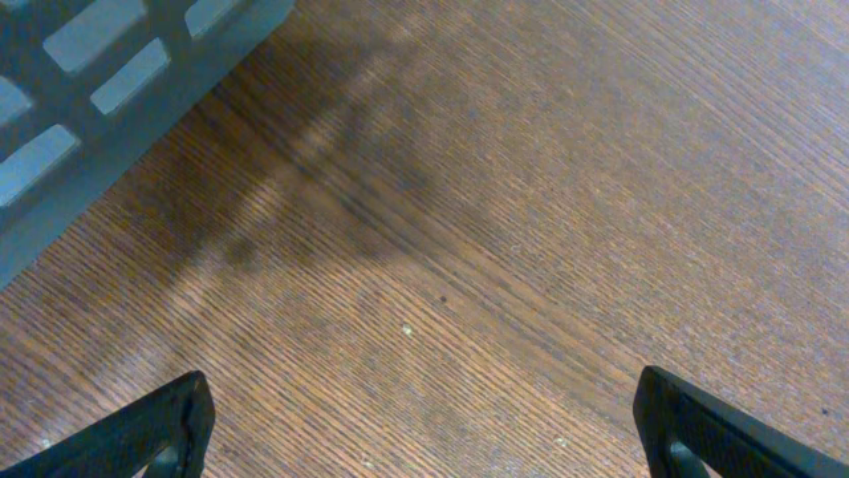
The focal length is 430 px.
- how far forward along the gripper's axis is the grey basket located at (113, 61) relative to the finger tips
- Still 5.8 centimetres.
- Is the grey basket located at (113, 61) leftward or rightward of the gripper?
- Left!
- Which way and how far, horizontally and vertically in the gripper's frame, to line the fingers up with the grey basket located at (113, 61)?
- Move 8.7 centimetres left and 6.5 centimetres up.
